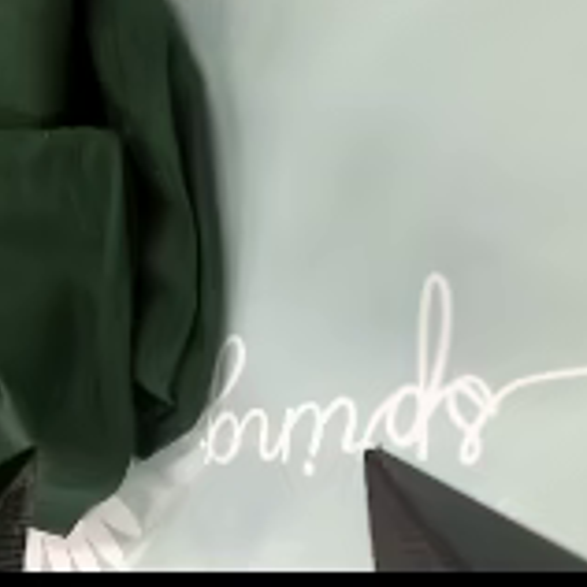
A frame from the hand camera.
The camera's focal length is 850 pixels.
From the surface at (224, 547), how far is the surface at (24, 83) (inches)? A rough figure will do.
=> Just about 6in.
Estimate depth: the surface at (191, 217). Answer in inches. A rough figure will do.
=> That's 9in.
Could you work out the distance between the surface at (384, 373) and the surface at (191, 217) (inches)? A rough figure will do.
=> Approximately 3in.
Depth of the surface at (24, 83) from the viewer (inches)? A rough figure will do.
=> The surface at (24, 83) sits about 9in away.
